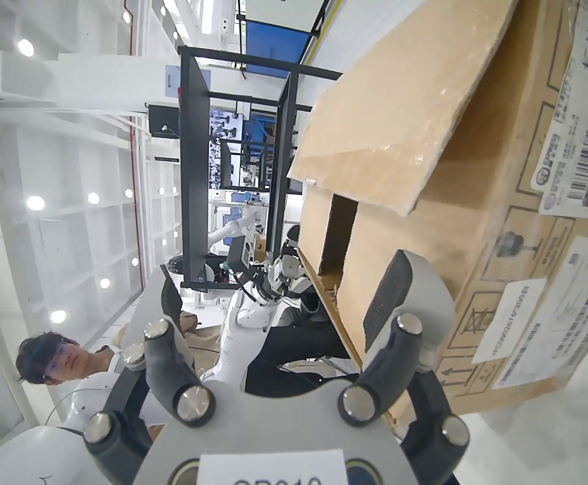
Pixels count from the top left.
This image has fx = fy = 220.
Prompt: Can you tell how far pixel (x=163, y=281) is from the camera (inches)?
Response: Around 3.9 inches

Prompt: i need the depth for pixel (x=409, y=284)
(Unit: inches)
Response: Around 3.2 inches

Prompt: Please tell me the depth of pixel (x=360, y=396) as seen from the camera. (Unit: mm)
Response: Around 55 millimetres

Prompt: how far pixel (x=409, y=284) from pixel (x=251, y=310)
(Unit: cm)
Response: Around 47.0 centimetres

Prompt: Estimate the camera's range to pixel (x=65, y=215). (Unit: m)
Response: Around 3.219 metres

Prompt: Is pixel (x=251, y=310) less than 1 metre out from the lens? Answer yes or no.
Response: Yes

